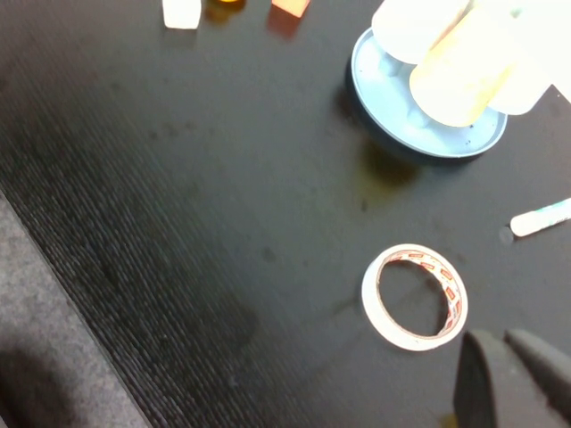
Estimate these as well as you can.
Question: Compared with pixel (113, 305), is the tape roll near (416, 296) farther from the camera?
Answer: yep

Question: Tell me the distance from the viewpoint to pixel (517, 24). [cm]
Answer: approximately 45.9 cm

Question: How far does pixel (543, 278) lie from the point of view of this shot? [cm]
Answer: approximately 53.0 cm

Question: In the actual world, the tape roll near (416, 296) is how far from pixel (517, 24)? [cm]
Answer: approximately 24.8 cm

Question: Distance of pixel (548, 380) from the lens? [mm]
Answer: approximately 92 mm

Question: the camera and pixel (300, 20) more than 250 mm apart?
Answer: yep

